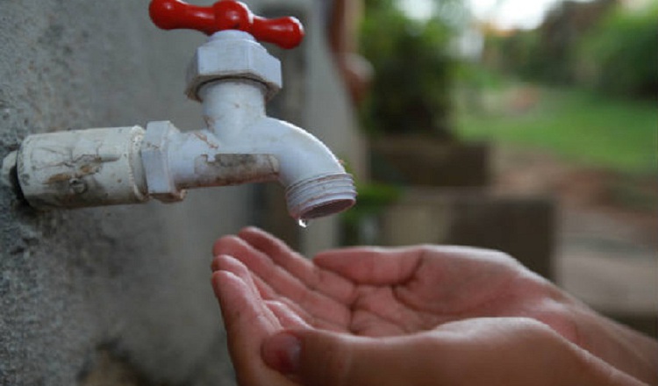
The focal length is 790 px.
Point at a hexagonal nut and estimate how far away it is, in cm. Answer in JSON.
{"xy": [232, 63], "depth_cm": 30.2}
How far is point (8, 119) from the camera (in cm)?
29.7
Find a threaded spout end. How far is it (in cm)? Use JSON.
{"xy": [320, 196], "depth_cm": 29.6}
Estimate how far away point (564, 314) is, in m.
0.359
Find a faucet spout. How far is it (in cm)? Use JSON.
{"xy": [280, 142], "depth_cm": 30.7}
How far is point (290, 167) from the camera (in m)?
0.305
